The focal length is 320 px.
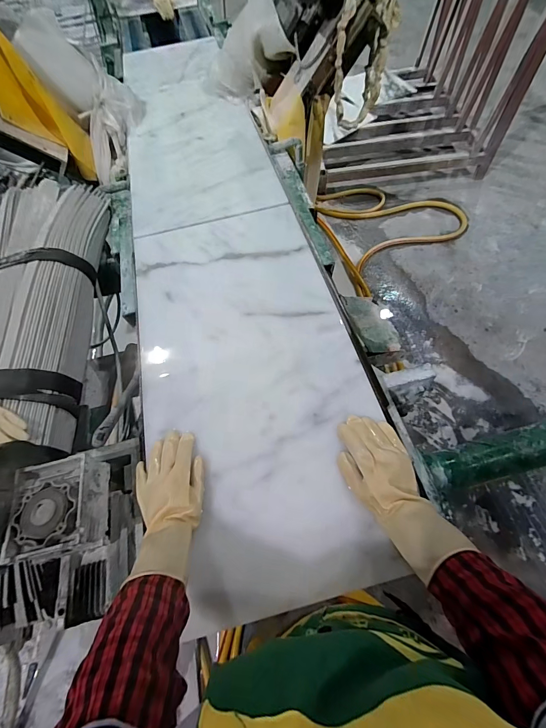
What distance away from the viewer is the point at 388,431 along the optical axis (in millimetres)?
592

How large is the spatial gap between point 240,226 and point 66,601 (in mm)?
904

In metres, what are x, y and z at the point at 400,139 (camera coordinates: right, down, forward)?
(0.842, -1.488, 2.142)

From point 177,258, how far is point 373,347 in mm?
701

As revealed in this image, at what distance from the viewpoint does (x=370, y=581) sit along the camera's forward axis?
491mm

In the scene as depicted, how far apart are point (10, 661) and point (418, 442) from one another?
63.75 inches

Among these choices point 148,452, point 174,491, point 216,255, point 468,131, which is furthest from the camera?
point 468,131

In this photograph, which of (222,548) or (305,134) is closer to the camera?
(222,548)

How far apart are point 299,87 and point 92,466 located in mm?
1315

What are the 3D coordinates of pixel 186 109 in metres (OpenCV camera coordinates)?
(-0.331, -0.975, 1.242)

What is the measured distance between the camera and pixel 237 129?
1141 millimetres

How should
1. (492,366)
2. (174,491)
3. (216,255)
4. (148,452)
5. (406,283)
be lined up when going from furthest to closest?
(406,283) → (492,366) → (216,255) → (148,452) → (174,491)

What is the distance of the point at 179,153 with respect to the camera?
1.093m

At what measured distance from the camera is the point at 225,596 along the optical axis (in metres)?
0.488

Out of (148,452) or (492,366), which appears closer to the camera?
(148,452)

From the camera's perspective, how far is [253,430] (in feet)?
2.027

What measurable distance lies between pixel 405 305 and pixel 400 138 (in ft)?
4.263

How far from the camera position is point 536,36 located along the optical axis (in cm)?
147.9

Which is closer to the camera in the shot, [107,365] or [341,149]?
[107,365]

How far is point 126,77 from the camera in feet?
4.705

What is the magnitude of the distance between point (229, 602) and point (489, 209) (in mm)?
2339

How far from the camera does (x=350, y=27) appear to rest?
99.1 cm

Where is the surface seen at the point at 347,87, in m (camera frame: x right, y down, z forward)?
(0.507, -1.891, 2.214)
